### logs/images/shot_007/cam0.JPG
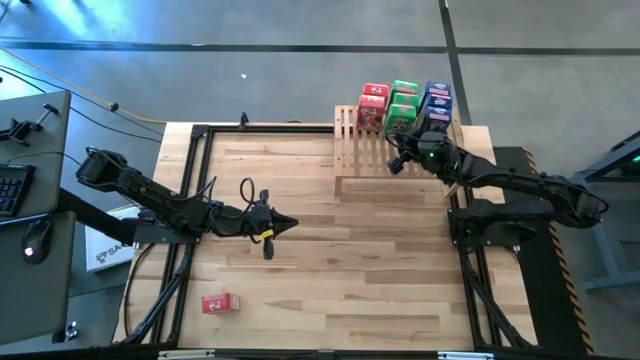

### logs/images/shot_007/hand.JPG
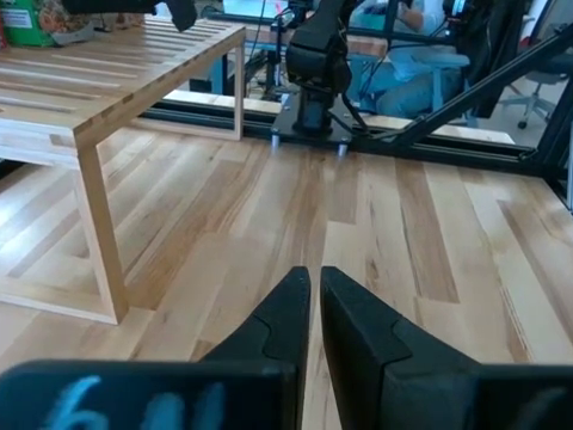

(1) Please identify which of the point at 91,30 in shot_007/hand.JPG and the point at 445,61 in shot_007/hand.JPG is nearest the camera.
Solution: The point at 91,30 in shot_007/hand.JPG
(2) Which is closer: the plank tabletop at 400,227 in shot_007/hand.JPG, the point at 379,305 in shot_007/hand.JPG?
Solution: The point at 379,305 in shot_007/hand.JPG
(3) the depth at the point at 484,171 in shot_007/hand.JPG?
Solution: About 59.8 centimetres
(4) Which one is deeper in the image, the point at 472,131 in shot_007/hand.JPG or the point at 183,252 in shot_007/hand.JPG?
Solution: The point at 472,131 in shot_007/hand.JPG
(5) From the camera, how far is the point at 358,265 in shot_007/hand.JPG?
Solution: About 39.4 centimetres
